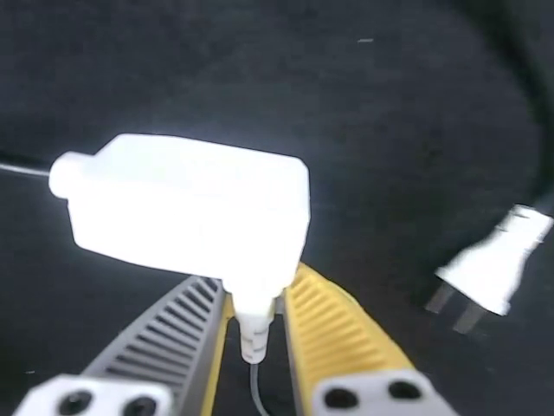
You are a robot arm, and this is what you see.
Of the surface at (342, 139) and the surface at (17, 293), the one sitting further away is the surface at (17, 293).
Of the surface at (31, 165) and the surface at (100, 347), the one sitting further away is the surface at (100, 347).
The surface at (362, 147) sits 14.4 centimetres from the camera.
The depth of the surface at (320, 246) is 16.3 centimetres.
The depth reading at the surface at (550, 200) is 15.7 centimetres.
